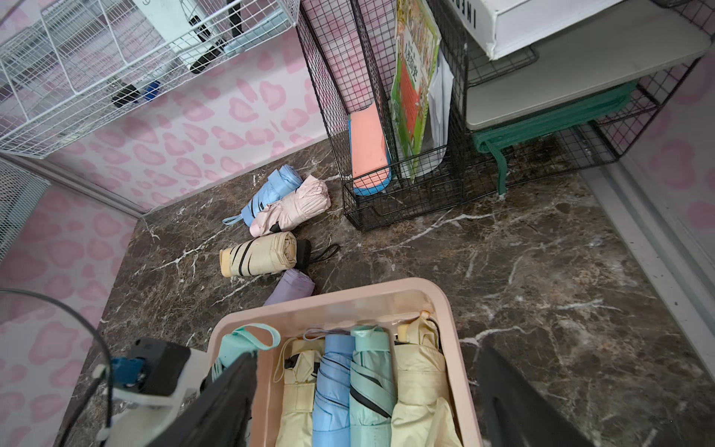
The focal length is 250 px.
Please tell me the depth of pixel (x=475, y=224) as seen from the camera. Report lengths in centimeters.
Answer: around 39.8cm
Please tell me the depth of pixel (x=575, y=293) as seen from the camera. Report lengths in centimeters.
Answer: around 31.5cm
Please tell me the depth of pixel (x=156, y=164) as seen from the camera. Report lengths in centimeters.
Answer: around 70.0cm
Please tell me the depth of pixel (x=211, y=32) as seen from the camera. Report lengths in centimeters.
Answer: around 34.2cm
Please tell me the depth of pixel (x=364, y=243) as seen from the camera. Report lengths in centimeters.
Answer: around 45.9cm
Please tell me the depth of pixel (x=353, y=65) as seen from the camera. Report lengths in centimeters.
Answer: around 52.6cm
